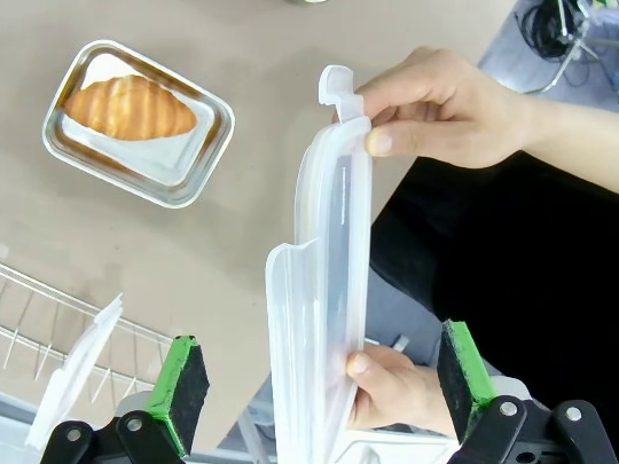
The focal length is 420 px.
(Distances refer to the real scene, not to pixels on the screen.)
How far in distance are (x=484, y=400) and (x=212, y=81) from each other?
0.444 meters

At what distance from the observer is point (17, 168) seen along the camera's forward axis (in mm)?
391

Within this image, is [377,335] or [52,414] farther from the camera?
[377,335]

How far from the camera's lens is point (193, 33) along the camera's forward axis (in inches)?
16.49

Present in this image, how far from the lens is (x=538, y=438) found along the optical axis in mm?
81

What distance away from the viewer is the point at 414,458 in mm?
973

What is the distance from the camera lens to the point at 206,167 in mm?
440

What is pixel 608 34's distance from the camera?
1.954 metres

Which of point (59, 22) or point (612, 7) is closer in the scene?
point (59, 22)

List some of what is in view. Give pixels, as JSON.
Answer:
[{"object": "clear lid", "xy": [326, 304]}]

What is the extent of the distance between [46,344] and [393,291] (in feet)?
5.425

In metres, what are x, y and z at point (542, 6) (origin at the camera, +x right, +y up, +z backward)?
(1.174, 1.153, -1.659)

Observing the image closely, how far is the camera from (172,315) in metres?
0.540

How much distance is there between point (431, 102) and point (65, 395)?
1.425 feet

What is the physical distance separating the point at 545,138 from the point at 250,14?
34.6 centimetres

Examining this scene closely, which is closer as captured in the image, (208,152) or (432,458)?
(208,152)

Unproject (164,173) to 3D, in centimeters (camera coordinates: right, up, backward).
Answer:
(-16.9, 6.9, -46.5)

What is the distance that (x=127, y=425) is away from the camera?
3.27 inches
